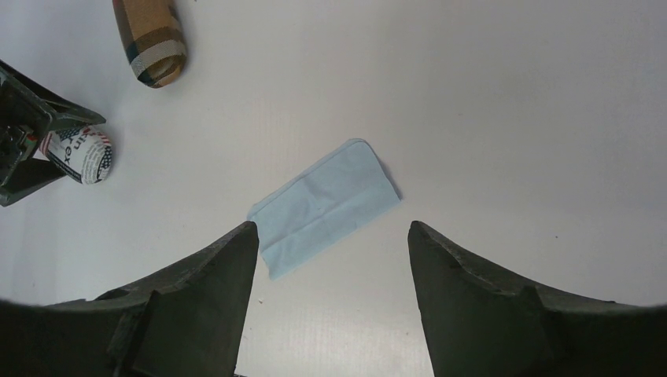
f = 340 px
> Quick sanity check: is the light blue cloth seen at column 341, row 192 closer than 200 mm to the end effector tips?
yes
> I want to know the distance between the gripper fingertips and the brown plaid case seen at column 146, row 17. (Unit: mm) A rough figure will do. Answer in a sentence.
Measured from the fingertips, the brown plaid case is 339 mm away.
